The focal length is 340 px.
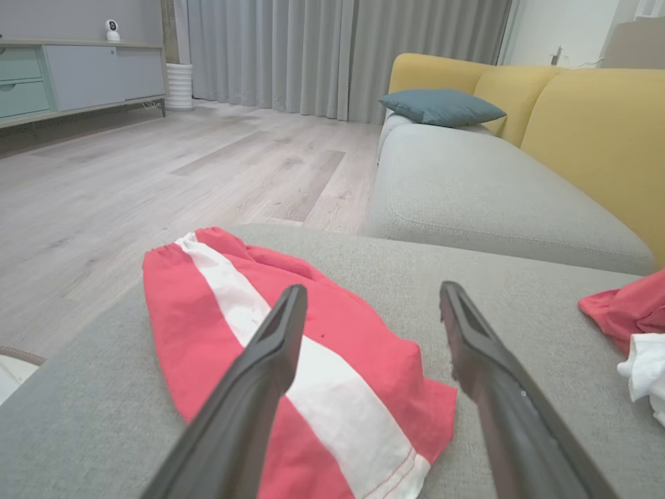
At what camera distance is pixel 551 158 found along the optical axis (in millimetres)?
1147

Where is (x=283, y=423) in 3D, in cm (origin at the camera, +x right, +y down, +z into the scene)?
(-2.5, 9.1, 17.6)

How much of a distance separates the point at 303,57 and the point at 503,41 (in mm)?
1886

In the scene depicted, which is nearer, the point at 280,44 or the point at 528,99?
the point at 528,99

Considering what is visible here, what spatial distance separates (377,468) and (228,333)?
13.8 centimetres

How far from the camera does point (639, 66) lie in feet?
3.844

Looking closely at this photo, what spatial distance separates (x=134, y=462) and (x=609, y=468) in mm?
281

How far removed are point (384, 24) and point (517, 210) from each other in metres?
3.272

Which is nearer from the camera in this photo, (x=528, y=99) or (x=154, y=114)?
(x=528, y=99)

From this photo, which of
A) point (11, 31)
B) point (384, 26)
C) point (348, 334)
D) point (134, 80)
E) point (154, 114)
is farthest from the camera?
point (384, 26)

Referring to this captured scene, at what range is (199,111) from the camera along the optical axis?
3.159m

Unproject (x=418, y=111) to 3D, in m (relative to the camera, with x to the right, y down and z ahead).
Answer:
(0.401, -0.639, 1.558)

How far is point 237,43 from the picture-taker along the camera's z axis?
3.489m

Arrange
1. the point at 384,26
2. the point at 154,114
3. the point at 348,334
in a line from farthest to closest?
the point at 384,26, the point at 154,114, the point at 348,334

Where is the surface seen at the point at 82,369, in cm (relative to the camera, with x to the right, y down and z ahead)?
(-18.1, 8.7, 25.6)

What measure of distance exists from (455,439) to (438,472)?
0.025 m

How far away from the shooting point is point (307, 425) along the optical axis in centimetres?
17.4

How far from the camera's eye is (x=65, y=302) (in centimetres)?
85.1

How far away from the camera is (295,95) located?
3599 mm

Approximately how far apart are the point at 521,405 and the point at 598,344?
0.964ft

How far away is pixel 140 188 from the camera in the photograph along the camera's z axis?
4.909 feet

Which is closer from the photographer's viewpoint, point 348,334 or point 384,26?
point 348,334

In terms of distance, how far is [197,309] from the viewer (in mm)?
254
